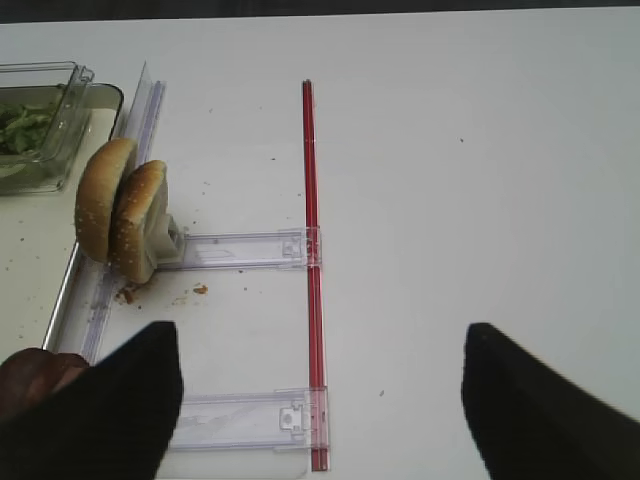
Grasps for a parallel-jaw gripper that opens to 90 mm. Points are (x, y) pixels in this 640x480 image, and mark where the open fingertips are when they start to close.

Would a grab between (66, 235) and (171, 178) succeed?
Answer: No

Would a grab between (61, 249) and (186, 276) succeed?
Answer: No

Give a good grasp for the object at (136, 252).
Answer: [[71, 182], [184, 208]]

